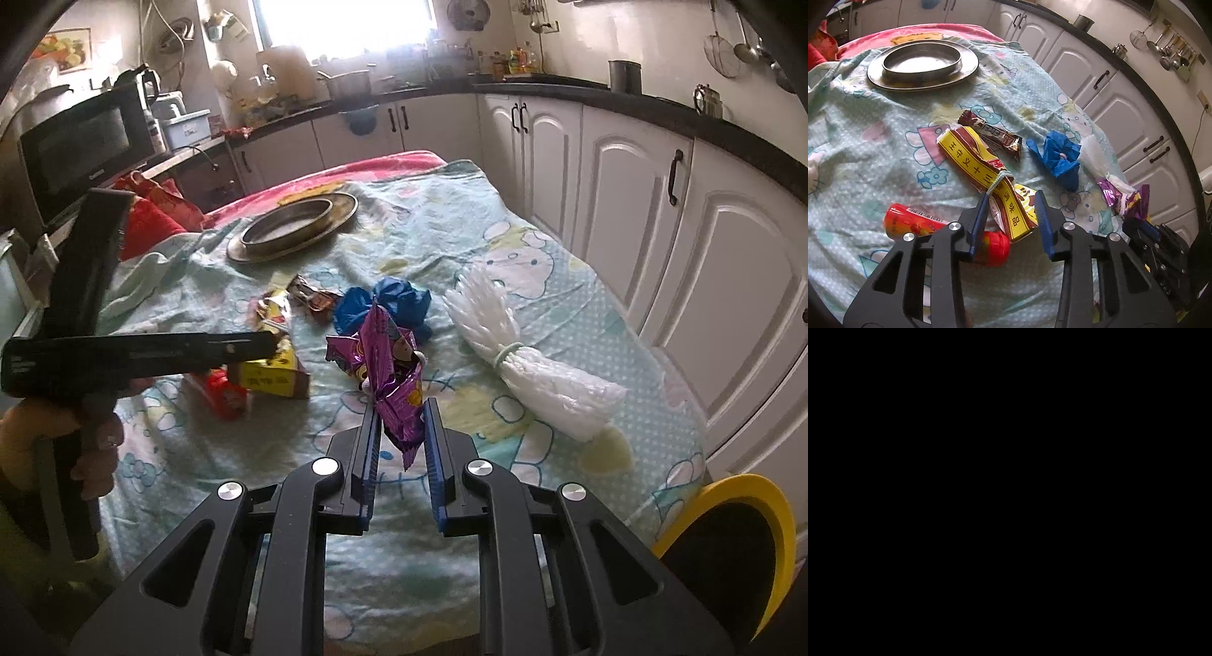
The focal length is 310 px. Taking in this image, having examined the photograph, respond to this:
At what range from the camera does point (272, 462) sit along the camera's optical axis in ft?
0.551

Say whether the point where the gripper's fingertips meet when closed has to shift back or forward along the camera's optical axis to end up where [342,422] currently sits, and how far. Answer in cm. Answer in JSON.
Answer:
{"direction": "forward", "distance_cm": 5.2}

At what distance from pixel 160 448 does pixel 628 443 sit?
0.328 meters

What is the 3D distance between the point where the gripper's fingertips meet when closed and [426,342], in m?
0.095

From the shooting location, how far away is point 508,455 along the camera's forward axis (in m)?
0.152

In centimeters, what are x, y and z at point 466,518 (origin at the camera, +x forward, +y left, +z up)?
(6.4, -1.6, -4.5)

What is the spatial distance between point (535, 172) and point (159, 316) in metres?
1.242

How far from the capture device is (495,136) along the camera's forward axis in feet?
3.996

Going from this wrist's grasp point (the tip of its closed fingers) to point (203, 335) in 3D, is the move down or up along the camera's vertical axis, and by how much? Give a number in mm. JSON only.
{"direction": "up", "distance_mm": 34}

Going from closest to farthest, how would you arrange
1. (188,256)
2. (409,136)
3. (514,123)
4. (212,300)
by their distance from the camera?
(212,300) → (188,256) → (514,123) → (409,136)

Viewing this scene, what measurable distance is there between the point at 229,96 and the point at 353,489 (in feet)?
7.112

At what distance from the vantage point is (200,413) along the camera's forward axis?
202 mm

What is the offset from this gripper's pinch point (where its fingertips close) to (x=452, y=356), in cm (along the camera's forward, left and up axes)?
(7.7, -3.4, 2.0)

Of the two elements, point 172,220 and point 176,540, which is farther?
point 172,220

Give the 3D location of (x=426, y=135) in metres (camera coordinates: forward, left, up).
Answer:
(1.320, -0.129, 0.978)

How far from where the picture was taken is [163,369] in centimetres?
11.0

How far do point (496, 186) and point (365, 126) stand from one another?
725 mm

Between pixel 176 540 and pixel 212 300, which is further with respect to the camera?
pixel 212 300

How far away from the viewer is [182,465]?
0.168m

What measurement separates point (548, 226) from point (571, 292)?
3.317 feet

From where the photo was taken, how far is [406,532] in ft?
0.422

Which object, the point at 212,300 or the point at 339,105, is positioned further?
the point at 339,105

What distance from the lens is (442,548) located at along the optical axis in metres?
0.120

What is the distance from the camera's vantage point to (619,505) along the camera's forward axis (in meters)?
0.112

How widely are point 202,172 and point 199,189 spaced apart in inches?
3.75

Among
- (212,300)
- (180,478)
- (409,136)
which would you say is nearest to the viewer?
(180,478)

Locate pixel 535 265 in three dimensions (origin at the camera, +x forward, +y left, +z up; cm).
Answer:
(25.6, -12.1, 6.0)
